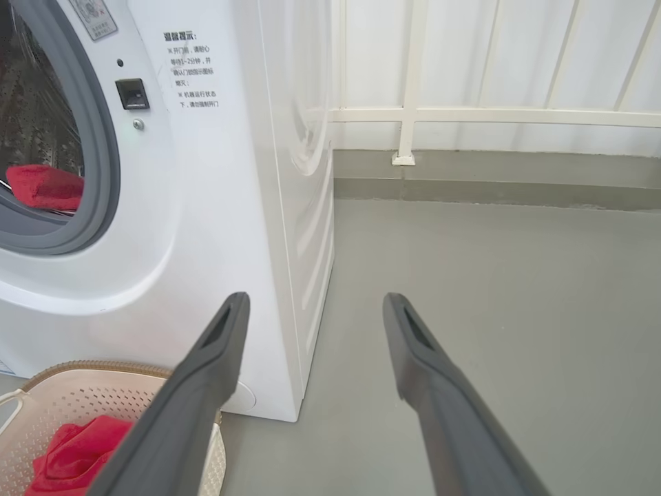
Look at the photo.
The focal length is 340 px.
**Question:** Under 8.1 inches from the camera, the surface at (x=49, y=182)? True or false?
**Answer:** false

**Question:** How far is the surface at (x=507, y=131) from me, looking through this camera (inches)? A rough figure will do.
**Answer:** 47

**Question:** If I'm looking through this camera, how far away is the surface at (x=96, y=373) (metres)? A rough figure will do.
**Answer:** 0.45

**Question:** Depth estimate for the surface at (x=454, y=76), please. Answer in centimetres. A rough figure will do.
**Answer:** 106

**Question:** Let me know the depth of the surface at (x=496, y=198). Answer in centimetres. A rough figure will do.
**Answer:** 110

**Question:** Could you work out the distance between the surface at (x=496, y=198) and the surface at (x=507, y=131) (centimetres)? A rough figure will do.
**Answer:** 27

